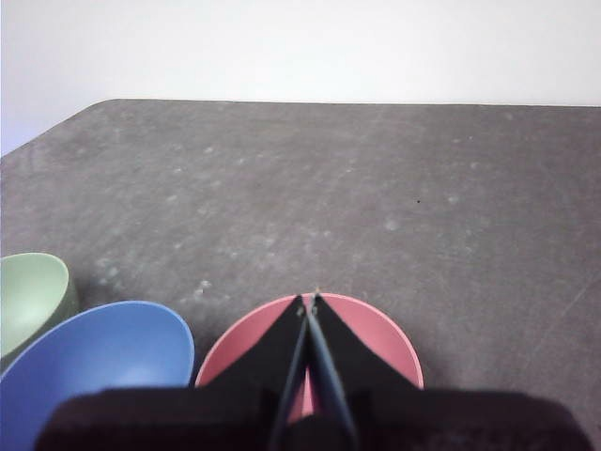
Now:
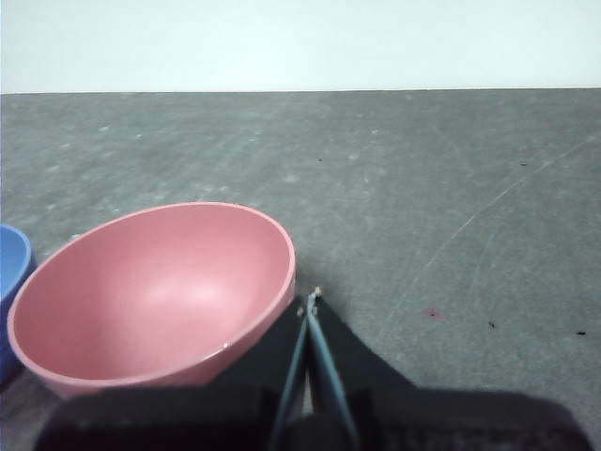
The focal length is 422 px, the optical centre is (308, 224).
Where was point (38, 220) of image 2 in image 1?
[169, 261]
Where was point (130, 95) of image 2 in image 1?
[226, 105]
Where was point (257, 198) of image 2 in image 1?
[360, 249]
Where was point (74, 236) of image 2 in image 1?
[203, 282]
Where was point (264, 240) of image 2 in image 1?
[386, 337]
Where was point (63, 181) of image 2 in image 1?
[183, 215]
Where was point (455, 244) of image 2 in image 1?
[565, 326]
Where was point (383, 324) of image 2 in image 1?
hidden
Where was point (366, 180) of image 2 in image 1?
[468, 233]
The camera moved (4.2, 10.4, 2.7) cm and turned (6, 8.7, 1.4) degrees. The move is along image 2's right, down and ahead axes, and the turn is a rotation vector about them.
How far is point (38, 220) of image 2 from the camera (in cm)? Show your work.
Match in image 1: (169, 261)
Lens distortion: small
With the camera's turn undone = (169, 261) rotated by (-6, -8.7, -1.4) degrees = (92, 315)
Parallax in y = 315 − 220 = 95 px
Pixels from centre = 315 − 224 = 91 px
Depth = (focal length × move down − pixels from centre × move ahead) ÷ parallax = (422 × 10.4 − 91 × 2.7) ÷ 95 = (4388.8 − 245.7) ÷ 95 = 4143.1 ÷ 95 = 43.6 cm
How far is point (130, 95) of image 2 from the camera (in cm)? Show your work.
Match in image 1: (226, 105)
Lens distortion: small
With the camera's turn undone = (226, 105) rotated by (-6, -8.7, -1.4) degrees = (157, 150)
Parallax in y = 150 − 95 = 55 px
Pixels from centre = 150 − 224 = -74 px
Depth = (focal length × move down − pixels from centre × move ahead) ÷ parallax = (422 × 10.4 − (-74) × 2.7) ÷ 55 = (4388.8 − (-199.8)) ÷ 55 = 4588.6 ÷ 55 = 83.4 cm
